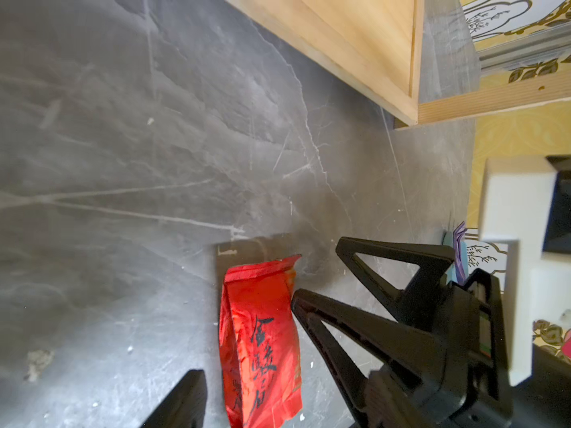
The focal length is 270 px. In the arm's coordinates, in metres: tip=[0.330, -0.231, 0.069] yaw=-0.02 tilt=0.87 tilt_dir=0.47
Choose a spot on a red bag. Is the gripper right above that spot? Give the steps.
Red bag: at (257, 329)
Where the gripper would land: (193, 328)
Offset right in the picture: about 0.029 m
Offset up in the picture: about -0.005 m
Picture right, in the arm's axes = (cos(yaw), sin(yaw)) = (cos(-0.02), sin(-0.02)) = (1.000, -0.020)
Picture up, in the arm's axes = (-sin(yaw), cos(yaw)) = (0.020, 1.000)
Move = offset right * picture right + offset up * picture up = 0.029 * (1.000, -0.020) + (-0.005) * (0.020, 1.000) = (0.029, -0.006) m
Goal = tip + move = (0.330, -0.231) + (0.029, -0.006) = (0.359, -0.237) m
Length of the move = sqrt(0.029^2 + (-0.006)^2) = 0.030 m
Lined up (within 0.02 m)? 0.030 >= 0.02, so no
